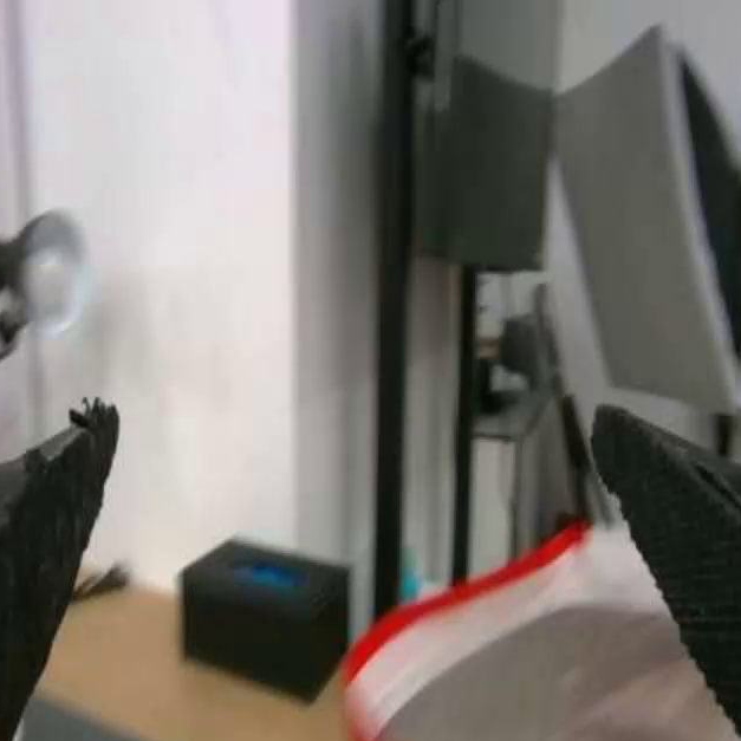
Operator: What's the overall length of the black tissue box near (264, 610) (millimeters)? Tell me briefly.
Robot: Taking its longest dimension, the black tissue box near (264, 610) measures about 221 mm.
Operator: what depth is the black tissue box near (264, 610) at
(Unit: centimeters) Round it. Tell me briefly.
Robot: The black tissue box near (264, 610) appears at a camera distance of 70 cm.
